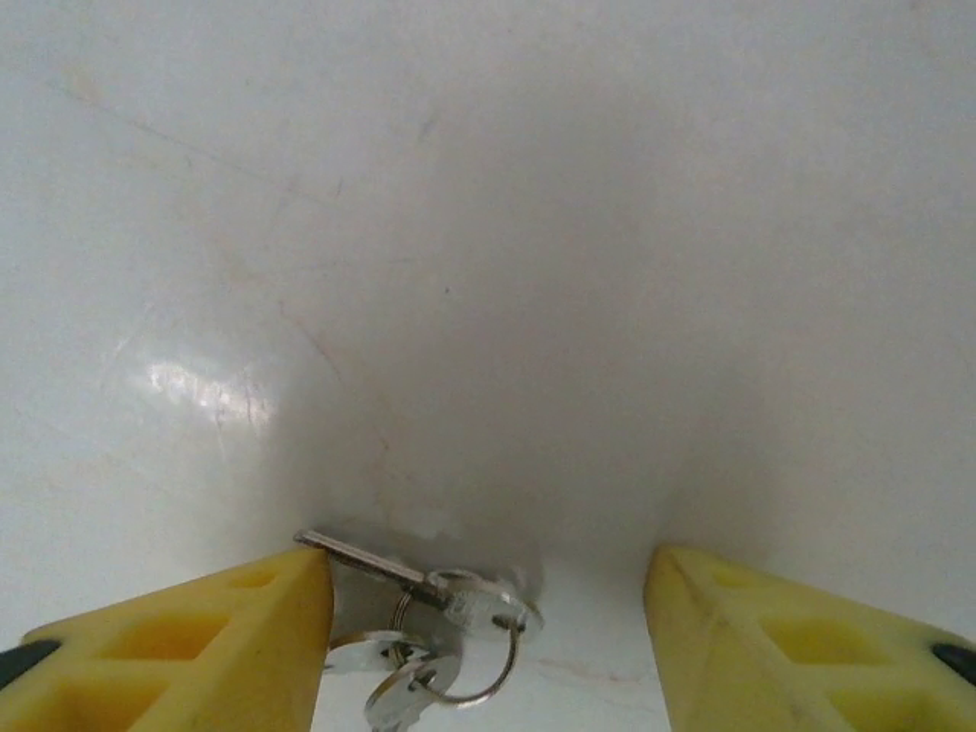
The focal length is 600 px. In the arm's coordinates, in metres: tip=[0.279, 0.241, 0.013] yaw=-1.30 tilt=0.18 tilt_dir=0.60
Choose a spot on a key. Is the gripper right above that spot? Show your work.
Key: pixel (398, 702)
Where the gripper would land: (493, 580)
Error right in the image ≈ -0.014 m
Error up in the image ≈ -0.017 m
Image right, in the arm's axes = (cos(yaw), sin(yaw)) = (cos(-1.30), sin(-1.30)) = (0.267, -0.964)
Image up, in the arm's axes = (-sin(yaw), cos(yaw)) = (0.964, 0.267)
Move = error right * image right + error up * image up = -0.014 * (0.267, -0.964) + (-0.017) * (0.964, 0.267) = (-0.020, 0.009) m
New position = tip + move = (0.279, 0.241) + (-0.020, 0.009) = (0.259, 0.250) m
Distance to move = sqrt((-0.020)^2 + 0.009^2) = 0.022 m
Lined up (within 0.02 m)? 0.022 >= 0.02, so no
